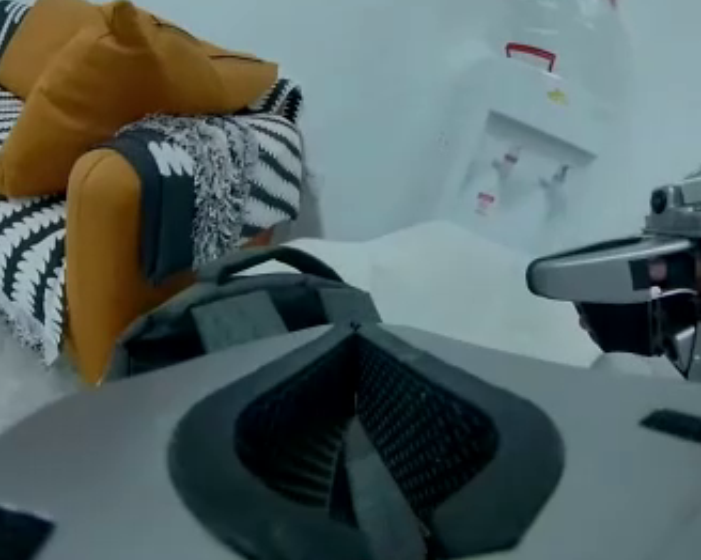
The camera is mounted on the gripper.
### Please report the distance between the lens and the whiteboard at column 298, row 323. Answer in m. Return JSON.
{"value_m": null}

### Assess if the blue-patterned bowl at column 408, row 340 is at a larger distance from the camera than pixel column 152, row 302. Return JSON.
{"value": null}

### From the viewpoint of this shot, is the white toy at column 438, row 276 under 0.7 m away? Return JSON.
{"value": null}

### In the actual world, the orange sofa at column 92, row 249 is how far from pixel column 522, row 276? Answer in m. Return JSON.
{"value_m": 0.615}

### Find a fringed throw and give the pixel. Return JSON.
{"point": [208, 178]}

